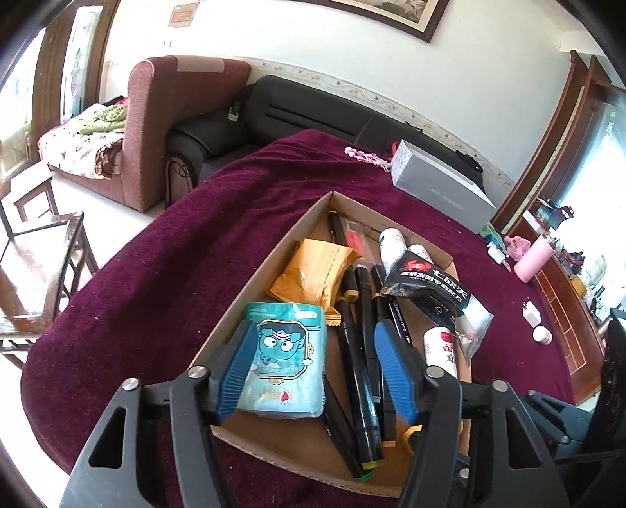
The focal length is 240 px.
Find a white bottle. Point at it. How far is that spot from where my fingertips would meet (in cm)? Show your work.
Where the fingertips would meet: pixel (313, 326), depth ≈ 13.1 cm
White bottle: pixel (392, 240), depth ≈ 27.5 cm
Ahead = object depth - fingertip depth = 27.5 - 13.1 = 14.4 cm
Right of the fingertips ≈ 9.3 cm
Down from the fingertips ≈ -6.3 cm
Distance = √(ahead² + right² + down²) = √(14.4² + 9.3² + (-6.3)²) = 18.3 cm
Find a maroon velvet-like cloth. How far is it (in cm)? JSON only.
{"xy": [151, 307], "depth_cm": 14.4}
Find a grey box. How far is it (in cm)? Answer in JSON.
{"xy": [418, 173], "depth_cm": 48.4}
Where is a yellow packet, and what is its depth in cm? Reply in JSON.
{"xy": [312, 277], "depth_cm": 19.5}
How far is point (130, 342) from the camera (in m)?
0.119
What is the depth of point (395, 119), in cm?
134.9
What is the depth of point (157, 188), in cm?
110.2
